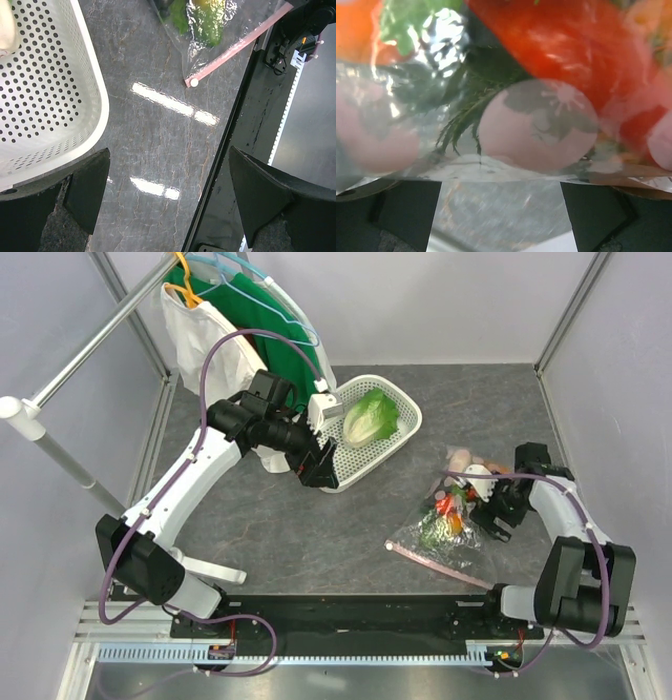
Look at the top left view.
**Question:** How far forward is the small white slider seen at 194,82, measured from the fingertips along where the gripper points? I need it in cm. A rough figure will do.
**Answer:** ~24 centimetres.

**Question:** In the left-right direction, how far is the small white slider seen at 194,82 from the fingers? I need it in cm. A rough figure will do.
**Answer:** Right by 5 centimetres.

